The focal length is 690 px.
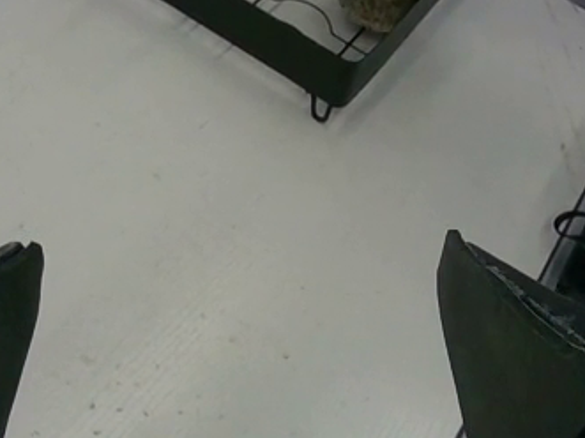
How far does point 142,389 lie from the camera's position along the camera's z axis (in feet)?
1.378

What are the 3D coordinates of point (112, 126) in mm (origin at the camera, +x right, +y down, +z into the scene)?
(-137, -71, 517)

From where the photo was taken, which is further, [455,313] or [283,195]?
[283,195]

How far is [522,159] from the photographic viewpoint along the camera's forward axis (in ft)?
1.916

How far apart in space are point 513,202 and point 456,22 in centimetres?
20.9

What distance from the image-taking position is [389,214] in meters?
0.526

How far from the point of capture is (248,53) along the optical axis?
556 millimetres

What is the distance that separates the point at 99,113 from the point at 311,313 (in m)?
0.222

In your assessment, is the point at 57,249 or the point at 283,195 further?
the point at 283,195

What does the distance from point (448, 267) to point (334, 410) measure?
315 millimetres

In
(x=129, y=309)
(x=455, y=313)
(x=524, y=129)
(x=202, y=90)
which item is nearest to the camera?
(x=455, y=313)

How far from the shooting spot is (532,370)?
0.101 meters

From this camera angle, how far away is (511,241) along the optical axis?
536 millimetres

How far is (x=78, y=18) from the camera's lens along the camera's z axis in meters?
0.569

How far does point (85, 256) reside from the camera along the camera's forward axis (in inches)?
17.98

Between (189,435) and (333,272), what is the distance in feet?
0.486

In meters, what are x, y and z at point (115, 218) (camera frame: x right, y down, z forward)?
(-0.123, -0.001, 0.477)

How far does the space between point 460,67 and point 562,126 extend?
0.104 m

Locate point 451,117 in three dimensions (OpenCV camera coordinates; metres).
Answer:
(0.137, -0.088, 0.594)

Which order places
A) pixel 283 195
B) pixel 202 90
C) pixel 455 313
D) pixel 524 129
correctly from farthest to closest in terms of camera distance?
pixel 524 129 → pixel 202 90 → pixel 283 195 → pixel 455 313

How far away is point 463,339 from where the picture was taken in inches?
5.19

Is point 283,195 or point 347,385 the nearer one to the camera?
point 347,385

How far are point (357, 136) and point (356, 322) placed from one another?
16.3 cm
